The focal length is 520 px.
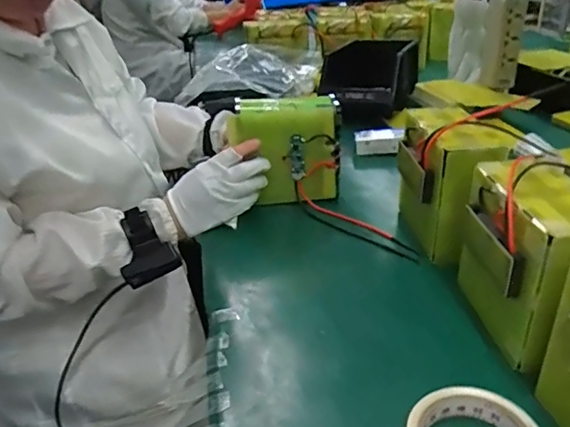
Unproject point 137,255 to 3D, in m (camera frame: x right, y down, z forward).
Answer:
(-0.182, 0.052, 0.653)

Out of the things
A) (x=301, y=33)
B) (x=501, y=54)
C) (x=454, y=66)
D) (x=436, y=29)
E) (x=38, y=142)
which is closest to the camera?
(x=38, y=142)

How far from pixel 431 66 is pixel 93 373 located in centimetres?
114.9

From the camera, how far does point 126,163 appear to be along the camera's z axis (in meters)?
0.721

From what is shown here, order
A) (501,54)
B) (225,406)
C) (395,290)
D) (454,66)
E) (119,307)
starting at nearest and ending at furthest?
(225,406)
(395,290)
(119,307)
(501,54)
(454,66)

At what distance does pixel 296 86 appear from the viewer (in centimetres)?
113.0

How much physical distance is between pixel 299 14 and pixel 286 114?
2.999 ft

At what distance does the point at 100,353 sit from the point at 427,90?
2.755 ft

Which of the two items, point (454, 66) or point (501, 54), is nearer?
point (501, 54)

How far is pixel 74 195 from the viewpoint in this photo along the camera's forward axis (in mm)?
637

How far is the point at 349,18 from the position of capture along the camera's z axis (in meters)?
1.302

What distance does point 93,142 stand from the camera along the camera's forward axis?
688 mm

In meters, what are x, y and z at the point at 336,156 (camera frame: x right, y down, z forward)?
(0.073, -0.080, 0.731)

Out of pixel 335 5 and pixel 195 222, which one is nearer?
pixel 195 222

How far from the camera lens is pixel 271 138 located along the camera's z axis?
70.4 cm

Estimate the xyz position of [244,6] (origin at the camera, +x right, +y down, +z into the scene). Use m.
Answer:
(-0.142, -0.731, 1.843)

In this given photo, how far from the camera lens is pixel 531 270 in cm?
41.5

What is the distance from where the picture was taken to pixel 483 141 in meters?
0.585

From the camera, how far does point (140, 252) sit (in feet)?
2.146

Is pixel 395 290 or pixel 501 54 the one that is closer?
pixel 395 290

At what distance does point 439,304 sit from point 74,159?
0.475 m

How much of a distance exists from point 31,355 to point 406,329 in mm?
515

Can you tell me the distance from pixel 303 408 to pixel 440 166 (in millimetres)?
293
